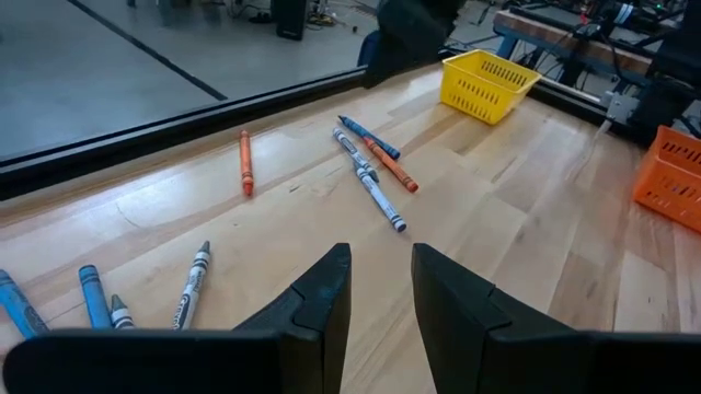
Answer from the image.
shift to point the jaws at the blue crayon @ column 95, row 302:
Left: 14.6 centimetres / down: 5.9 centimetres.
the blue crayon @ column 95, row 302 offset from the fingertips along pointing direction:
5.8 centimetres.
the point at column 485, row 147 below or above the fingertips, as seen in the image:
Above.
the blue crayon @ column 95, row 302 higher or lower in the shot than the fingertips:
Lower.
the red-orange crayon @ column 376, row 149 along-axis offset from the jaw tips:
26.8 centimetres.
